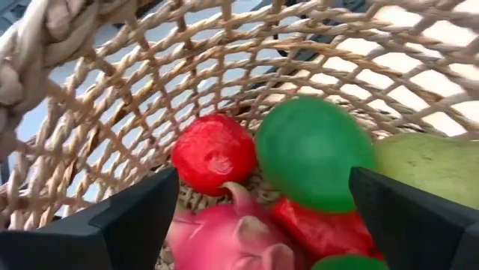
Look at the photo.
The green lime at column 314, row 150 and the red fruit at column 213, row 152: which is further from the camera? the red fruit
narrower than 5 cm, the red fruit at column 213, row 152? no
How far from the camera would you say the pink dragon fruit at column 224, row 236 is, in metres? 0.160 m
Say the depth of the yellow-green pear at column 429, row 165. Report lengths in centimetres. 13.7 cm
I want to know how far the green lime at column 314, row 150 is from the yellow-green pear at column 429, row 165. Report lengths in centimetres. 6.5 cm
